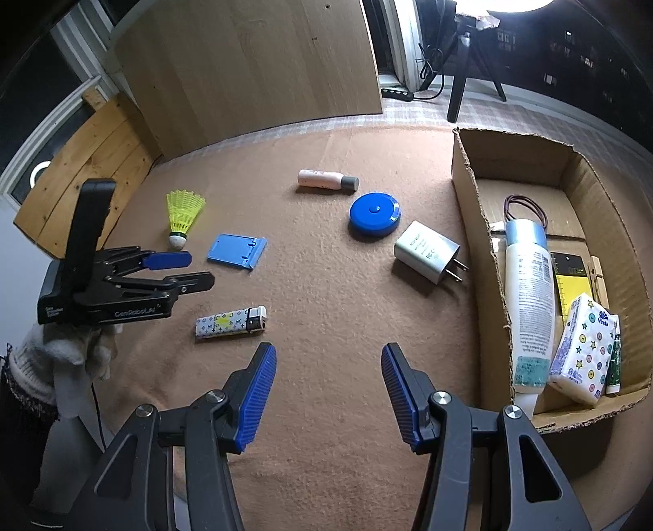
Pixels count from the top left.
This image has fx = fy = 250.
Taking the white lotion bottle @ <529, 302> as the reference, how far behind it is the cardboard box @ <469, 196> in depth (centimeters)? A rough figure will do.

4cm

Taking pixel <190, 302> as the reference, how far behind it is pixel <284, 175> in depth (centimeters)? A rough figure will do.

5cm

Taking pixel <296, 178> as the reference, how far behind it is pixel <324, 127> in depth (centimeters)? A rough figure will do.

5cm

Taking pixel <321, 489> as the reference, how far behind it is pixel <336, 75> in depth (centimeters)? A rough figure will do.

15cm

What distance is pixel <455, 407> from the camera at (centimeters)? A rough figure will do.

7cm

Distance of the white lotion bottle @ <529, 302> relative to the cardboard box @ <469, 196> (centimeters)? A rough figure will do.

10cm

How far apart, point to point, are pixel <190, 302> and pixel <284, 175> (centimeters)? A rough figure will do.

20cm

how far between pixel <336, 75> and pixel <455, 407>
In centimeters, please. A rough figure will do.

44cm

